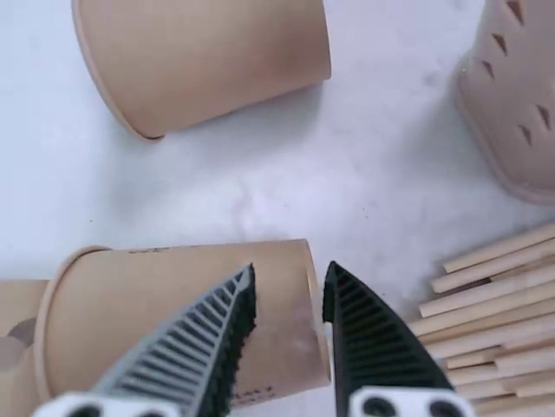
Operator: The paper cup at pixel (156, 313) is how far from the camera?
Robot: 13 cm
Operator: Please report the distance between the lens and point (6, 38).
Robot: 24 cm
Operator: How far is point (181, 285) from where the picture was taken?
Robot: 13 cm
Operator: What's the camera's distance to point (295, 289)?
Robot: 13 cm
